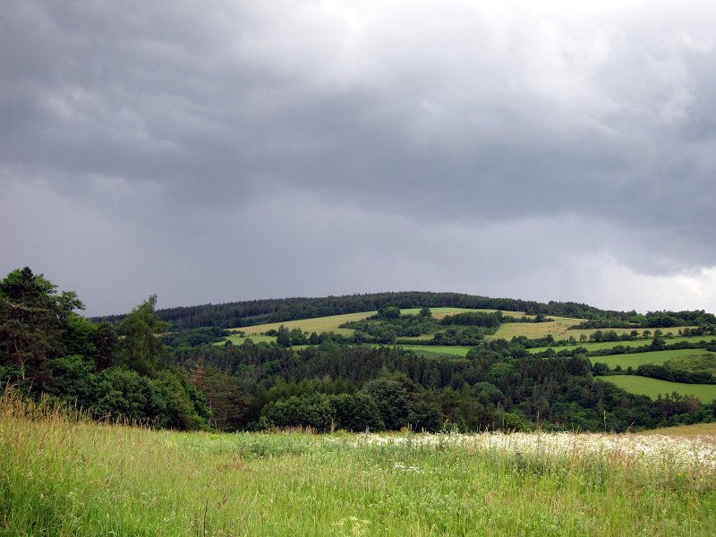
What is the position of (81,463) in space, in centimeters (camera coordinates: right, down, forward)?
(-448, 316, 868)

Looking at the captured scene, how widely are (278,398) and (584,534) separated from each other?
73148 mm

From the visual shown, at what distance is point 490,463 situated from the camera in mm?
12359

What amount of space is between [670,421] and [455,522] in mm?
81376

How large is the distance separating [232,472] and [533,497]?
5.84 meters

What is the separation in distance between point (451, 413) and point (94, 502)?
74.1 meters

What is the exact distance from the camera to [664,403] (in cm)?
7994

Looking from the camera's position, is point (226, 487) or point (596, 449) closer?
point (226, 487)

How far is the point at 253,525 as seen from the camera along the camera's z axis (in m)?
7.15

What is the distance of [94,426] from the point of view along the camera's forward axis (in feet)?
41.7

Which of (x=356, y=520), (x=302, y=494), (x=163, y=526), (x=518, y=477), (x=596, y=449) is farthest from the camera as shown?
(x=596, y=449)

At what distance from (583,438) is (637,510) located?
838cm

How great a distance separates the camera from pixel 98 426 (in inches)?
509

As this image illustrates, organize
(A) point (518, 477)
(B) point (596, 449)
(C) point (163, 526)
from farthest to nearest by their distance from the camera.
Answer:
(B) point (596, 449), (A) point (518, 477), (C) point (163, 526)

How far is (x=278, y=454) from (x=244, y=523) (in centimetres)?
730

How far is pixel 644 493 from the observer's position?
1007 centimetres

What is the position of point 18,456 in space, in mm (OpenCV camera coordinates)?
(-4703, 2596, 7402)

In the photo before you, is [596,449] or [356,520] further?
[596,449]

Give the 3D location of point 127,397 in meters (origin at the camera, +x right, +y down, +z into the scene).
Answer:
(-19.25, 10.80, 44.66)

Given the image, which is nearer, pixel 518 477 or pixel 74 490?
pixel 74 490

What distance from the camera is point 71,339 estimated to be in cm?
5128

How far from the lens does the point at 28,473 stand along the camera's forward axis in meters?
7.08

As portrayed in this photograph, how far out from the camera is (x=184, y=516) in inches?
281
